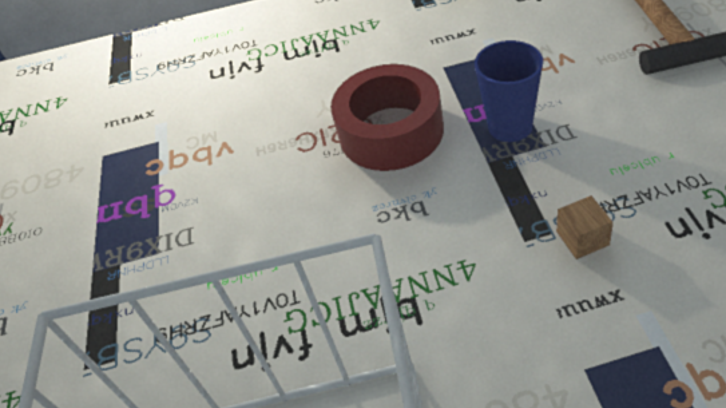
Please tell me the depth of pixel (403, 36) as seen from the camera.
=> About 33.5 inches
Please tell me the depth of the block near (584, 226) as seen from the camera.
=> About 22.9 inches
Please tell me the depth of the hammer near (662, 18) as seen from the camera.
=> About 29.8 inches
